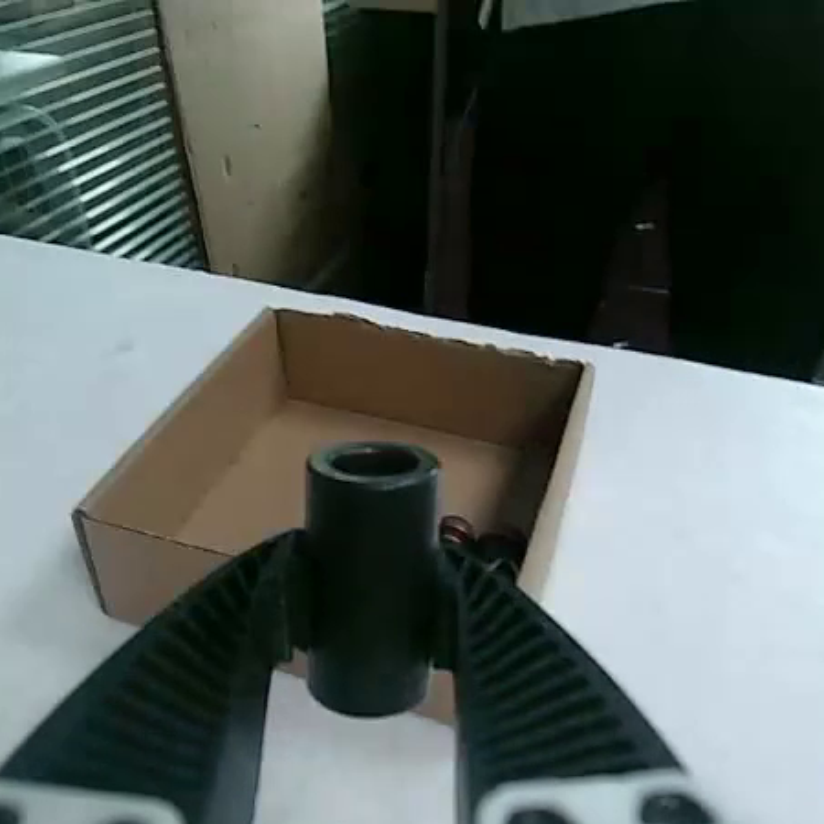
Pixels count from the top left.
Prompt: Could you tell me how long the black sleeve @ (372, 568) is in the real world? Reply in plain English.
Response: The longest visible dimension of the black sleeve @ (372, 568) is 5 cm.

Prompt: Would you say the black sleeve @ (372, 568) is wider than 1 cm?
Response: yes

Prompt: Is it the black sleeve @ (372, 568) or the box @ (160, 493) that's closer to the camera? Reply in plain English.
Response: Of the black sleeve @ (372, 568) and the box @ (160, 493), the shallower in depth is the black sleeve.

